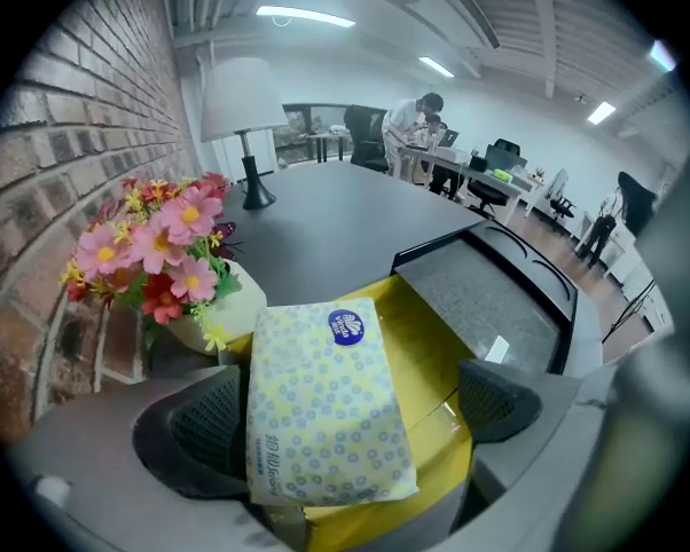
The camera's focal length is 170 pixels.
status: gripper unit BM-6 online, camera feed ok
Which of these two is further from the camera: the surface at (x=269, y=164), the surface at (x=358, y=320)?
The surface at (x=269, y=164)
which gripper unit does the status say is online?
The gripper unit online is BM-6.
In this picture, how far from the camera is the pale yellow dotted tissue pack at (x=327, y=400), in cm?
8.3 centimeters
Check: the spot at (x=441, y=359) nearer than 27 centimeters to camera? Write 1 for yes and 0 for no.
1
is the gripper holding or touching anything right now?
It looks like it has a pale yellow tissue pack with a dotted pattern between its jaws.
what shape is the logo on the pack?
roughly round, like an oval
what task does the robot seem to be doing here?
It seems to be picking up or placing a tissue pack at a desk.
Estimate the real-world distance between the pale yellow dotted tissue pack at (x=327, y=400) and the surface at (x=470, y=274). (Unit: cm)
20.3 centimeters
